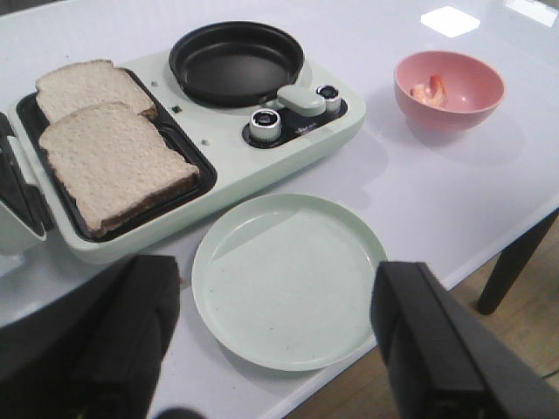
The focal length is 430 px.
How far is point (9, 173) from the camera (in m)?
0.362
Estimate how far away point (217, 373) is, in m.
0.354
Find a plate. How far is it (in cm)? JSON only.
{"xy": [284, 270], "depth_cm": 41.4}
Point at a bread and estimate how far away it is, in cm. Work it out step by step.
Location: (111, 159)
Edges: (65, 186), (160, 134)
Apparent span = √((160 - 65)² + (186 - 134)²) = 108 px
Physical span ≈ 9.8 cm
Distance = focal length · physical span / apparent span = 430 · 9.8 / 108 = 39.0 cm
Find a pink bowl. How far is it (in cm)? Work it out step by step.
Location: (474, 86)
Edges: (395, 91), (504, 91)
Apparent span = 504 - 395 = 109 px
Physical span ≈ 13.4 cm
Distance = focal length · physical span / apparent span = 430 · 13.4 / 109 = 52.9 cm
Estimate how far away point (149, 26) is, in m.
0.731
